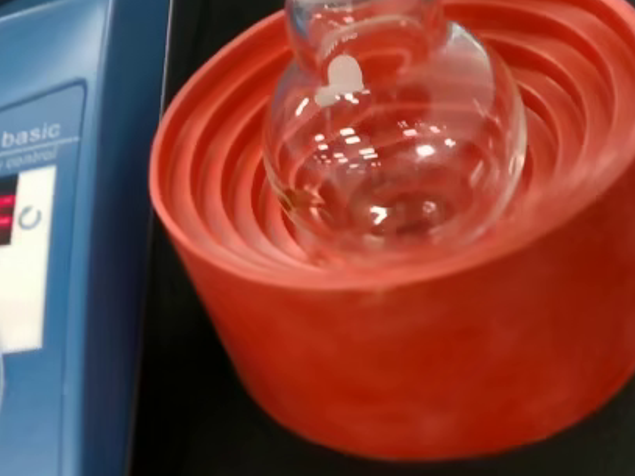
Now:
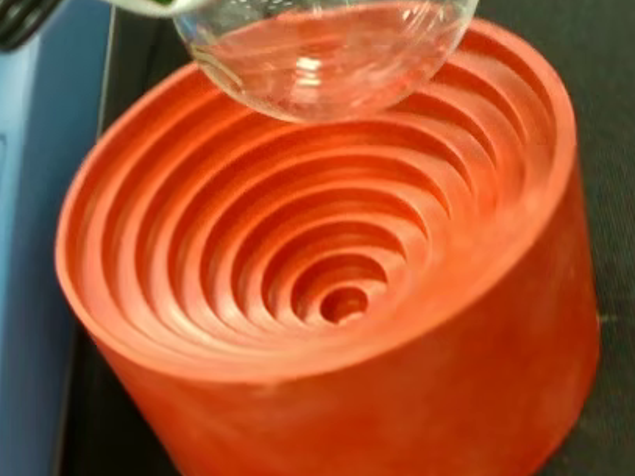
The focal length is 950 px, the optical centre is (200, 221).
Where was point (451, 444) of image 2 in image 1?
[543, 360]
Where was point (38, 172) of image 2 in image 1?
[119, 115]
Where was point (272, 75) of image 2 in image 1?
moved
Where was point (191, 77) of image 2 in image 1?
[265, 28]
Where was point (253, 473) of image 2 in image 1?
[345, 393]
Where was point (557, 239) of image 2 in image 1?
out of view
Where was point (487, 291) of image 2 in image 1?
[589, 200]
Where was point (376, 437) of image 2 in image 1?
[474, 350]
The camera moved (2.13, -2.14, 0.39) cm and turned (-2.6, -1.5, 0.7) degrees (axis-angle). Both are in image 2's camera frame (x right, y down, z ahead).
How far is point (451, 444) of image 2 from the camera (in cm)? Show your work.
Same point in image 1: (543, 360)
Lens distortion: small
With the camera's turn undone = (543, 360) rotated by (2.6, 1.5, -0.7) degrees = (571, 313)
Parallax in y = 313 − 444 = -131 px
Pixels from centre = 313 − 221 = 92 px
Depth = (focal length × move down − pixels from centre × move ahead) / parallax = (950 × (-2.14) − 92 × 0.39) / (-131) = (-2033 − 35.88) / (-131) = -2068.88 / (-131) = 15.8 cm
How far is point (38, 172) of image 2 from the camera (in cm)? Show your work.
Same point in image 1: (119, 115)
Lens distortion: small
With the camera's turn undone = (119, 115) rotated by (2.6, 1.5, -0.7) degrees = (142, 72)
Parallax in x = 142 − 38 = 104 px
Pixels from centre = 142 − 200 = -58 px
Depth = (focal length × move right − pixels from centre × move ahead) / parallax = (950 × 2.13 − (-58) × 0.39) / 104 = (2023.5 − (-22.62)) / 104 = 2046.12 / 104 = 19.7 cm
